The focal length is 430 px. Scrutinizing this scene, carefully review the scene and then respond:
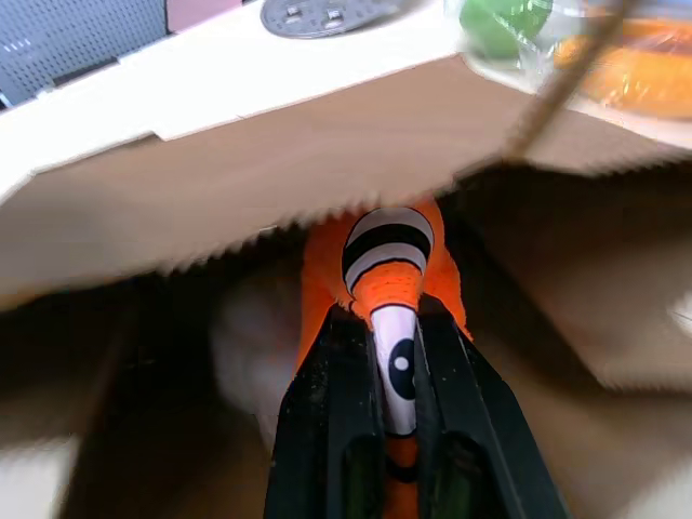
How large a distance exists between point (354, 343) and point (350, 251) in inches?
0.92

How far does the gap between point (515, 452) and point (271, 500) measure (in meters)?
0.034

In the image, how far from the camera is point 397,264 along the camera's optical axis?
0.280ft

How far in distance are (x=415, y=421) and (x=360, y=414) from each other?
12 mm

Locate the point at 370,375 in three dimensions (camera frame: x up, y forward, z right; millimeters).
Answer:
(-19, 67, 5)

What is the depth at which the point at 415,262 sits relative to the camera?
87 millimetres

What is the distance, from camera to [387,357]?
7.2 cm

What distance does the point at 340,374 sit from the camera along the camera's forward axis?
6.8cm

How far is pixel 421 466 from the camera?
6.6 centimetres

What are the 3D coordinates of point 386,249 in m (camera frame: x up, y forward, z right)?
(0.002, 0.088, 0.010)

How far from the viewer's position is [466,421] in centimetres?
6.1

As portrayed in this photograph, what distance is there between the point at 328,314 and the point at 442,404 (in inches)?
1.17

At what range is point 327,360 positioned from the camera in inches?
2.83

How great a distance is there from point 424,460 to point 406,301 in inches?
1.06

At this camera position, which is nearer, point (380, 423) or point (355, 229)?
point (380, 423)

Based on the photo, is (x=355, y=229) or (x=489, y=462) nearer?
(x=489, y=462)

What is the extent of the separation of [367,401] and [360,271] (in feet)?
0.096

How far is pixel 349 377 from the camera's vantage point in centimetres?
6.7

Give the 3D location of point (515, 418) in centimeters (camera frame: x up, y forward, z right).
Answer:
(-2.3, 6.1, 2.6)

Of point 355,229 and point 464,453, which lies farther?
point 355,229

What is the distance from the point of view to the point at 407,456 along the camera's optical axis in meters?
0.069
